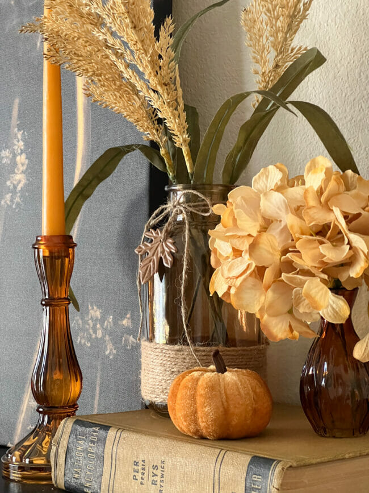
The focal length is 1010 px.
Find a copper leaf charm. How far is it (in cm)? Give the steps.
Location: (155, 253)
Endpoints: (142, 284), (161, 231)
Span in pixels = sqrt((161 - 142)^2 + (284 - 231)^2) = 56 px
Physical span ≈ 4.8 cm
Depth = focal length * physical span / span in pixels = 1010 * 4.8 / 56 = 86.6 cm
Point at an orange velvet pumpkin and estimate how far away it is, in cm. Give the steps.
Location: (219, 402)
Endpoints: (168, 398), (271, 405)
Span in pixels = sqrt((271 - 168)^2 + (405 - 398)^2) = 103 px
Physical span ≈ 7.8 cm
Depth = focal length * physical span / span in pixels = 1010 * 7.8 / 103 = 76.5 cm
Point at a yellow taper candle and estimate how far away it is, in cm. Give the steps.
Location: (52, 152)
Endpoints: (45, 8), (54, 233)
Span in pixels = sqrt((54 - 45)^2 + (233 - 8)^2) = 225 px
Physical span ≈ 20.2 cm
Depth = focal length * physical span / span in pixels = 1010 * 20.2 / 225 = 90.7 cm
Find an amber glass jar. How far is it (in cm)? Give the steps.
Location: (197, 295)
Endpoints: (165, 409), (196, 186)
Span in pixels = sqrt((196 - 165)^2 + (409 - 186)^2) = 225 px
Physical span ≈ 19.3 cm
Depth = focal length * physical span / span in pixels = 1010 * 19.3 / 225 = 86.6 cm
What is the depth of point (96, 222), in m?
1.021
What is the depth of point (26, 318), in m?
1.078
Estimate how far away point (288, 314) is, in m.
0.746
